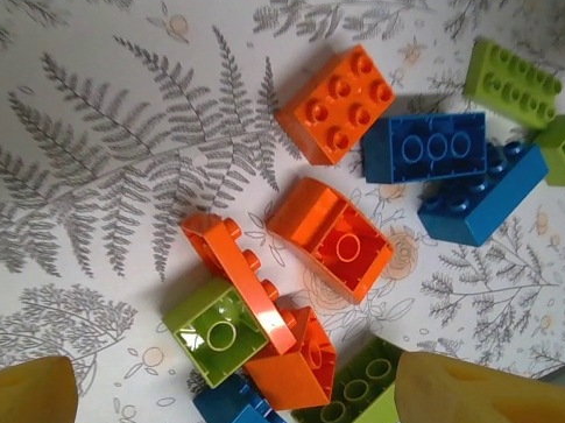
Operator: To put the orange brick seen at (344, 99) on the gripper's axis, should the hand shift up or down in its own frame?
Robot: up
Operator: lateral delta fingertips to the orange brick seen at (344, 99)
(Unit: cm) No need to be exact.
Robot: 5 to the right
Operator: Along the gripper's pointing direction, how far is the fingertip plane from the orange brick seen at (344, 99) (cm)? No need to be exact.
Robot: 13
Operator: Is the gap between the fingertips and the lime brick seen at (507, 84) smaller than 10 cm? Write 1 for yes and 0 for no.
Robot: 0
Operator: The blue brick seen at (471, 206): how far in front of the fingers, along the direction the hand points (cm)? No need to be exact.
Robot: 13
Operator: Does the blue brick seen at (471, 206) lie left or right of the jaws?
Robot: right
